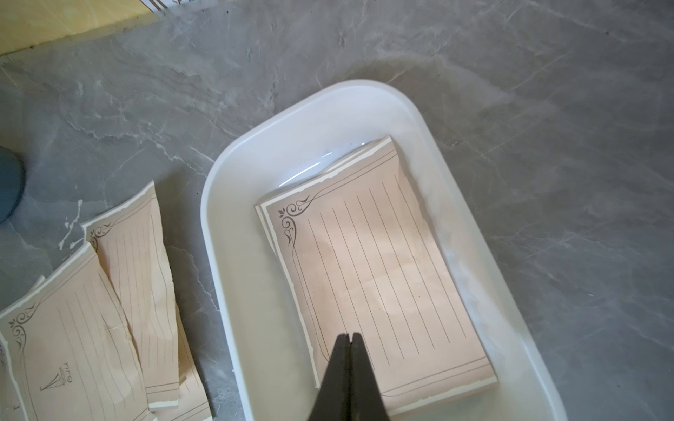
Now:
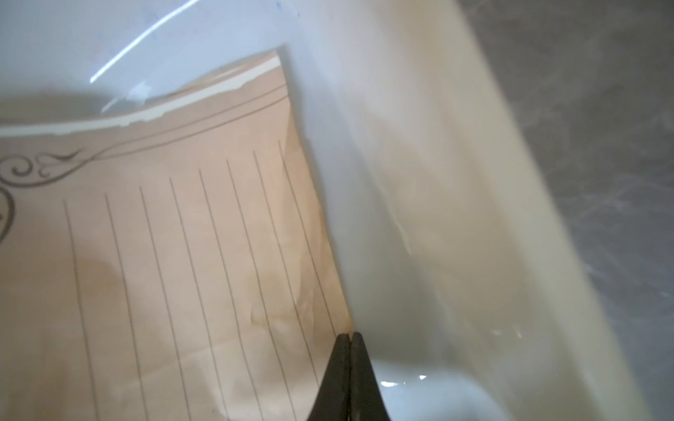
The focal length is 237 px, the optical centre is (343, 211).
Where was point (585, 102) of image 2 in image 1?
[551, 195]
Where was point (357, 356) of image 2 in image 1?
on the gripper
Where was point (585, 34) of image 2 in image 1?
[551, 164]
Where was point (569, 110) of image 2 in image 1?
[543, 198]
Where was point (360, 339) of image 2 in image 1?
on the gripper
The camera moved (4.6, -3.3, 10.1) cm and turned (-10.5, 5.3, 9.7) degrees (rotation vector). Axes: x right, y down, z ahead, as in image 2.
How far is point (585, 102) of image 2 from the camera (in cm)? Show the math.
Match in image 1: (551, 195)
Lens distortion: small
With the camera's turn undone = (551, 195) rotated by (10.5, -5.3, -9.7) degrees = (514, 121)
Disparity in x = 514 - 585 = -71 px
Pixels from centre = 514 - 343 = 171 px
Depth = (focal length * move right - pixels from centre * move ahead) / disparity = (237 * 4.6 - 171 * 10.1) / (-71) = (1090.2 - 1727.1) / (-71) = -636.9 / (-71) = 9.0 cm
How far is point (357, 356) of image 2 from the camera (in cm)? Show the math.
Match in image 1: it moves with the camera, so can't triangulate
Estimated depth: about 7.9 cm
